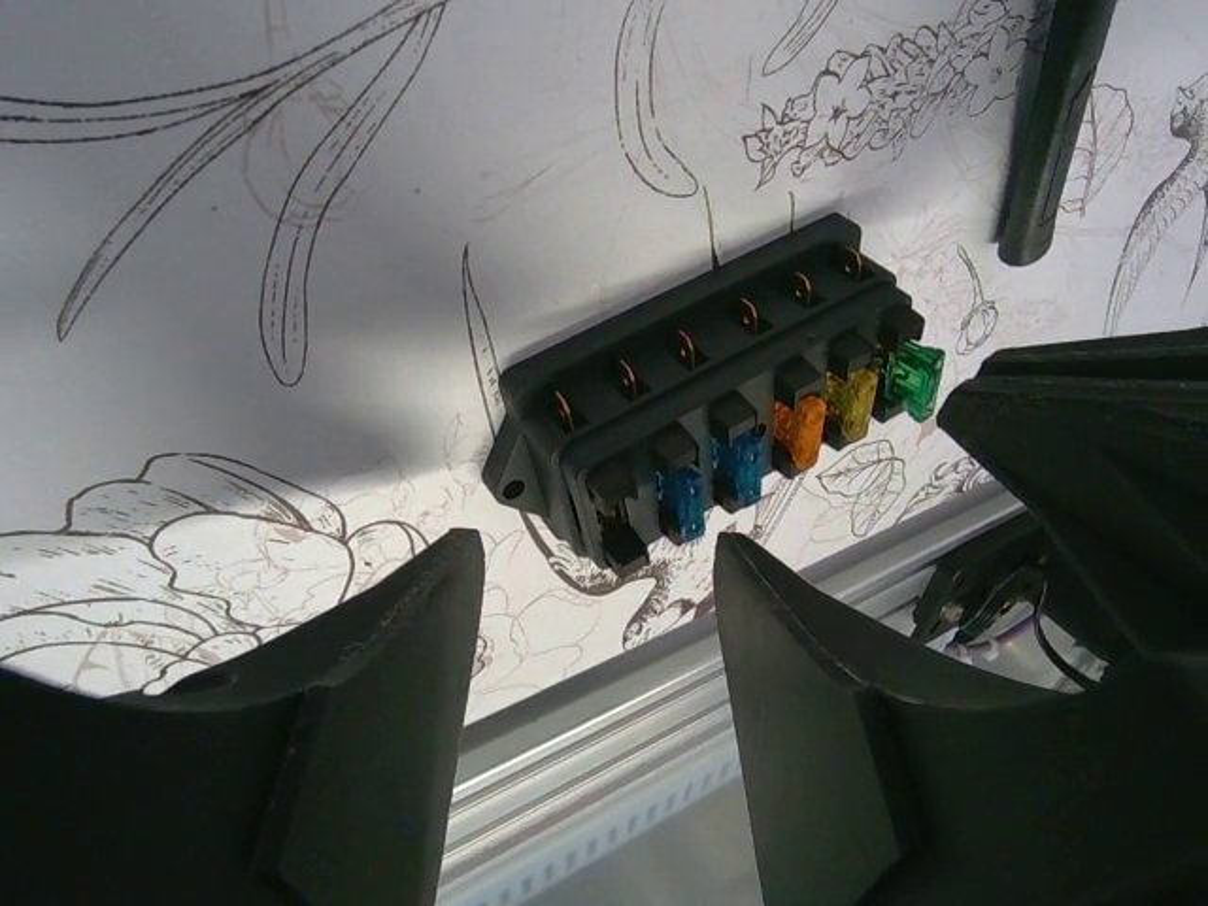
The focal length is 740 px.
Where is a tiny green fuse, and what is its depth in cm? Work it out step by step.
Location: (916, 367)
Endpoints: (906, 409), (919, 345)
Size in pixels = √((919 - 906)² + (409 - 345)²) = 65 px
Physical size ≈ 1.6 cm
Distance from the camera = focal length · physical size / size in pixels = 740 · 1.6 / 65 = 18.2 cm
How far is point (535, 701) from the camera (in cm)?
25.8
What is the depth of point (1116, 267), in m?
0.279
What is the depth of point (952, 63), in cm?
16.9
